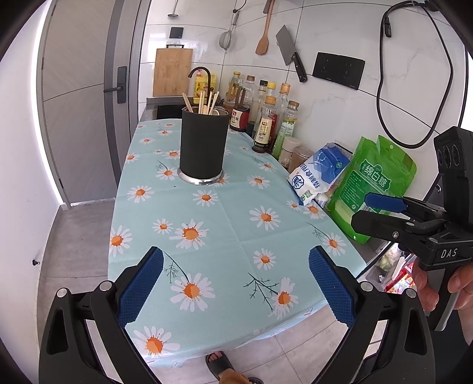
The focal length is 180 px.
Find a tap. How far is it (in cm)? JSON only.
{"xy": [208, 81], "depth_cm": 101.1}
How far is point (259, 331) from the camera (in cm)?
19.7
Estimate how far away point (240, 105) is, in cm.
71.8
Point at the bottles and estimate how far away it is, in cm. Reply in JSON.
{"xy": [266, 124], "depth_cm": 56.2}
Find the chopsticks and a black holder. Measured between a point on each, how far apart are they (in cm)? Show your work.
Chopsticks: at (201, 104), depth ~ 39.5 cm
Black holder: at (204, 145), depth ~ 37.0 cm
Offset in the image plane ~ 11.5 cm
Depth offset = 39.5 - 37.0 = 2.5 cm
Distance = sqrt(offset in the image plane**2 + depth offset**2) = sqrt(11.5**2 + 2.5**2) = 11.8 cm
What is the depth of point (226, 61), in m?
1.03
